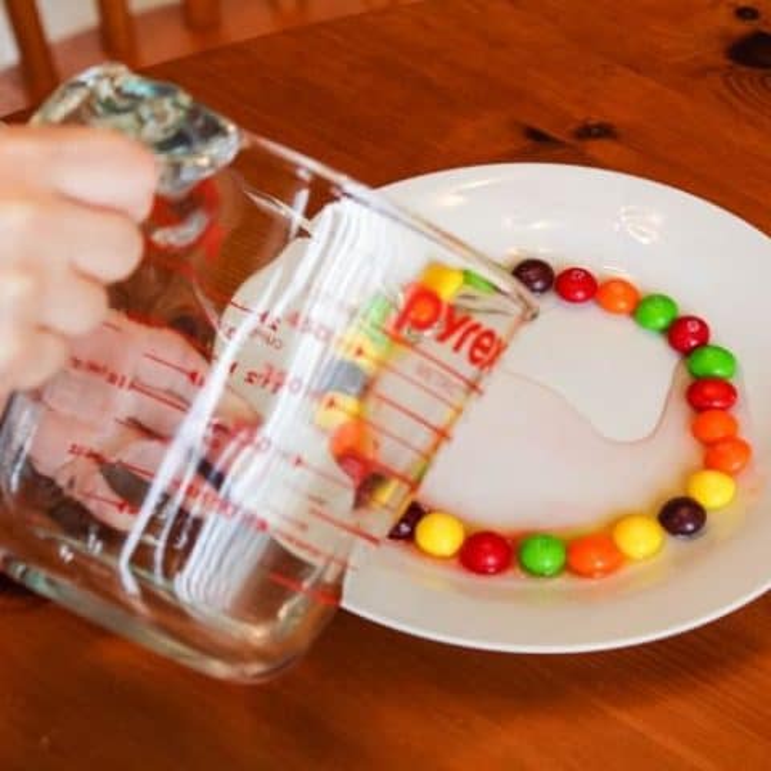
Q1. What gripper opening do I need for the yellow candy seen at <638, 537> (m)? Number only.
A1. 0.012

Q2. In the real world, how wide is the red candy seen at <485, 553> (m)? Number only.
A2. 0.013

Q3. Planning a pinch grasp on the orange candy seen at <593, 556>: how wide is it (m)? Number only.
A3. 0.014

